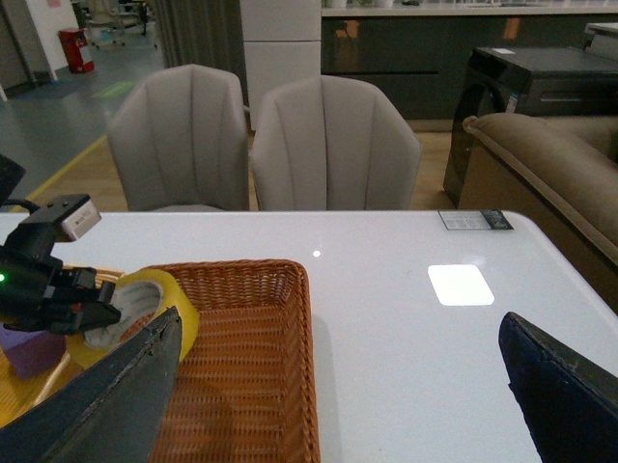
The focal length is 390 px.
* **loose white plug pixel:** Not found.
* **the spot at pixel (235, 92) z-depth:** 42.3 inches.
